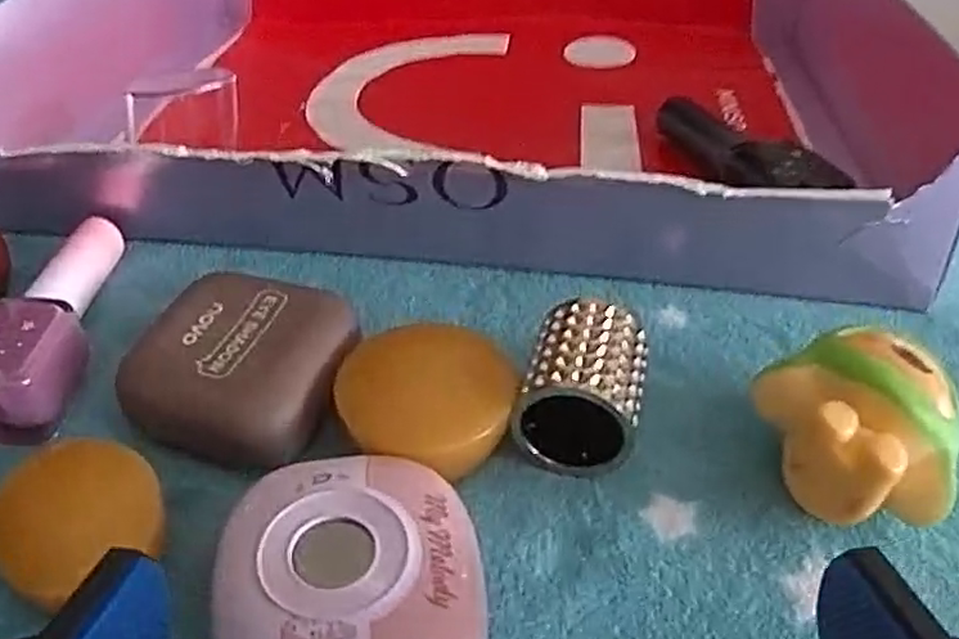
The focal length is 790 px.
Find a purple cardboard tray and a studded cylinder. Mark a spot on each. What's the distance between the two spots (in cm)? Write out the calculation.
Purple cardboard tray: pixel (35, 84), depth ≈ 25.2 cm
Studded cylinder: pixel (585, 386), depth ≈ 14.8 cm
Offset in the image plane ≈ 21.6 cm
Depth offset = 25.2 - 14.8 = 10.4 cm
Total distance = sqrt(offset in the image plane^2 + depth offset^2) = sqrt(21.6^2 + 10.4^2) = 24.0 cm
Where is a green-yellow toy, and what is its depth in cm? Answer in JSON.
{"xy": [863, 409], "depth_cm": 13.2}
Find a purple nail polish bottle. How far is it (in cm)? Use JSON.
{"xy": [13, 368], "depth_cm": 15.6}
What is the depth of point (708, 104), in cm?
29.7
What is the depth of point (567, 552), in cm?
14.6
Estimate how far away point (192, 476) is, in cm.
15.8
